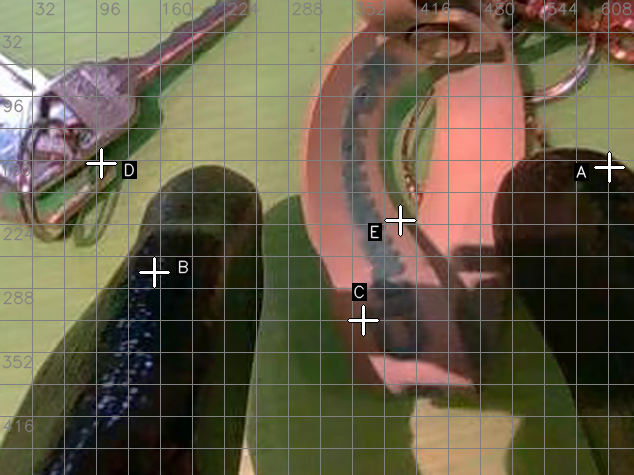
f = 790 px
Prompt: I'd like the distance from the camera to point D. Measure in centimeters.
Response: approximately 13.1 centimeters

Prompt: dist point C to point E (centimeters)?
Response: approximately 1.9 centimeters

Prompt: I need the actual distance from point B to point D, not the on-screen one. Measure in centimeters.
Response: approximately 6.1 centimeters

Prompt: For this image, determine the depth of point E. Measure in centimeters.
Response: approximately 11.8 centimeters

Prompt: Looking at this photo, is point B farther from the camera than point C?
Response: no

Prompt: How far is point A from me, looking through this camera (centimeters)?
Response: approximately 9.1 centimeters

